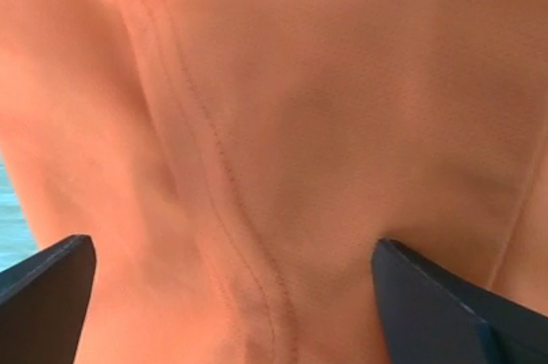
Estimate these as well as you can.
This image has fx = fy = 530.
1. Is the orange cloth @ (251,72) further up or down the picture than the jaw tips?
The orange cloth @ (251,72) is further up in the picture.
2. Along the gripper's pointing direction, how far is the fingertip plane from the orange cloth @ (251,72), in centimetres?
About 3.6 centimetres along the axis.
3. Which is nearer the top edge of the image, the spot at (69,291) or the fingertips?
The fingertips are nearer the top of the image than the spot at (69,291).
